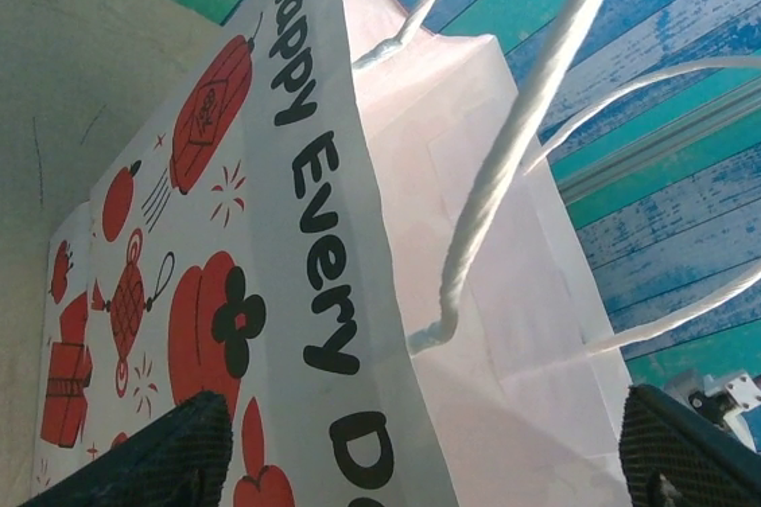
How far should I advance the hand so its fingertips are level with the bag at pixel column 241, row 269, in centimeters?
Looks like 6 cm.
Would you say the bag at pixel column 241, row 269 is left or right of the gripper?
Left, I think.
